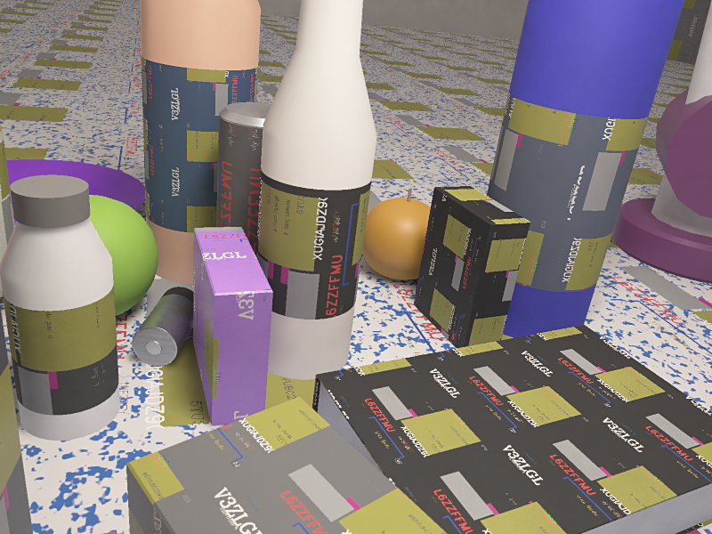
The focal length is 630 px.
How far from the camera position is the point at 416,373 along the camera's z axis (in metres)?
0.32

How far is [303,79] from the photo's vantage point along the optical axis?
30.1 cm

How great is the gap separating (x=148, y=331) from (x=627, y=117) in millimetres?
302

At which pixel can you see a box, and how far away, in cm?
(469,265), 38.9 cm

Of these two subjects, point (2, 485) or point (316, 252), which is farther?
point (316, 252)

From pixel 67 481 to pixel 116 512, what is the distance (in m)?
0.03

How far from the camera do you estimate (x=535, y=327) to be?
0.43 metres

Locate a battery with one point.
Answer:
[165, 327]

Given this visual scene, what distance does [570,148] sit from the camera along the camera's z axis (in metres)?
0.38

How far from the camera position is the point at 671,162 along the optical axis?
543 millimetres

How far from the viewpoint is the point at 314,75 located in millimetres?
300

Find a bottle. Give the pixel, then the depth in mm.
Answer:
(60, 311), 267 mm

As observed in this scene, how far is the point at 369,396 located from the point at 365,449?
3.2 centimetres

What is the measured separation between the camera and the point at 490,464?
268mm

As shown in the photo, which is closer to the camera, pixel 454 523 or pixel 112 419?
pixel 454 523

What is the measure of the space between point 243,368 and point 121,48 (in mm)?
1338

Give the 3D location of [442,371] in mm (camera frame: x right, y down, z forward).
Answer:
(46, 55, 329)

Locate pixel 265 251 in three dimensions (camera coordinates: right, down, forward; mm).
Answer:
(-49, -8, 338)

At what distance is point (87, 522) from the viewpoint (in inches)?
10.04

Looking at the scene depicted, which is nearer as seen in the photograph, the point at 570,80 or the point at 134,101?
the point at 570,80
